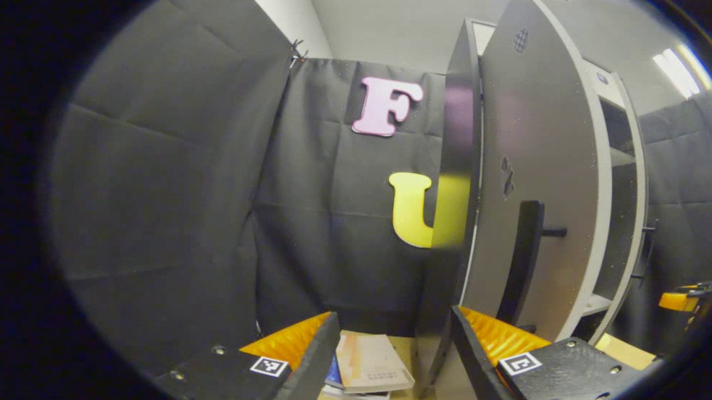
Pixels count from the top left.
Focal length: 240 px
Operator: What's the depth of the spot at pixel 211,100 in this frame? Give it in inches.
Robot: ~23.4 in.
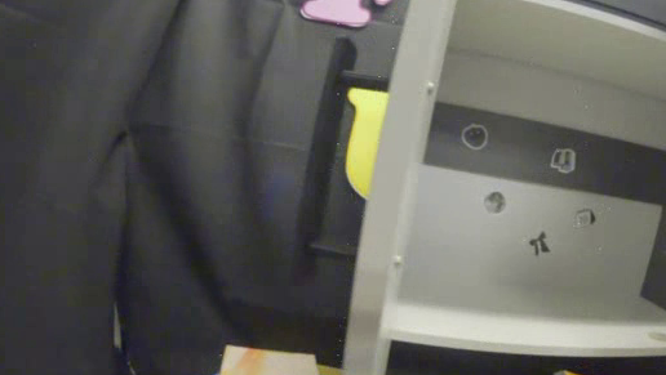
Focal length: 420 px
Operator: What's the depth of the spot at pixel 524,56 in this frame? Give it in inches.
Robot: ~23.2 in.
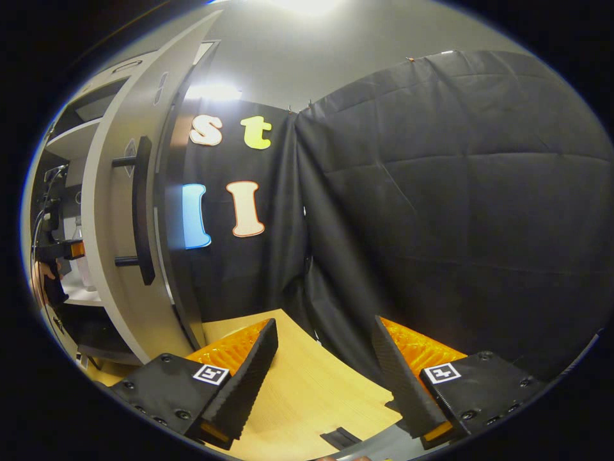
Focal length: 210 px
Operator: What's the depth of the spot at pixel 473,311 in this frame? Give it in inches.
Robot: ~17.0 in.
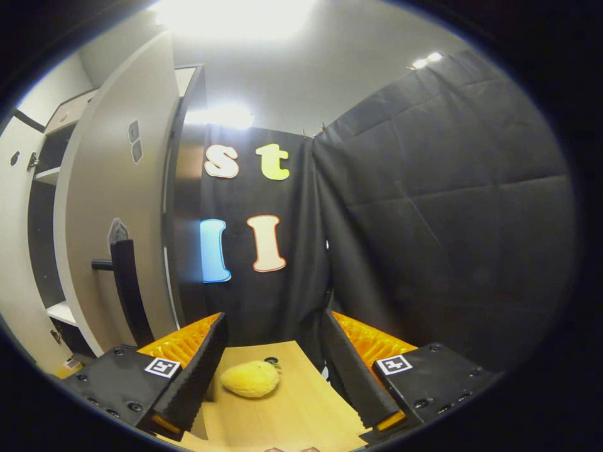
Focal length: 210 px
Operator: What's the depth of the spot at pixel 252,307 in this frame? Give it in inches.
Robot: ~34.2 in.
